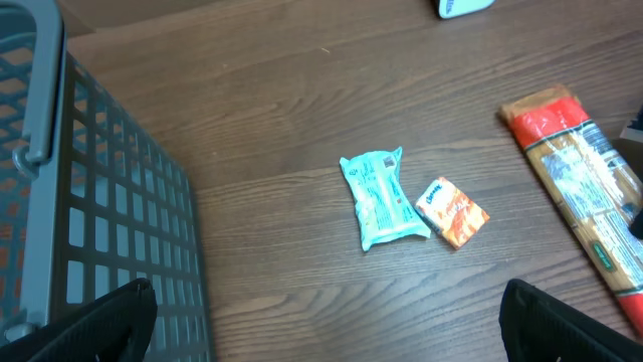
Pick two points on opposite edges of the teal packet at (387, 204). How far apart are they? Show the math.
True size ≈ 11.7 cm
Opposite edges: (373, 152), (396, 238)
Apparent size = sqrt((396 - 373)^2 + (238 - 152)^2) = 89 px
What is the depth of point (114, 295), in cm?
7.9
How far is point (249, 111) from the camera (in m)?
0.51
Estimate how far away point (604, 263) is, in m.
0.35
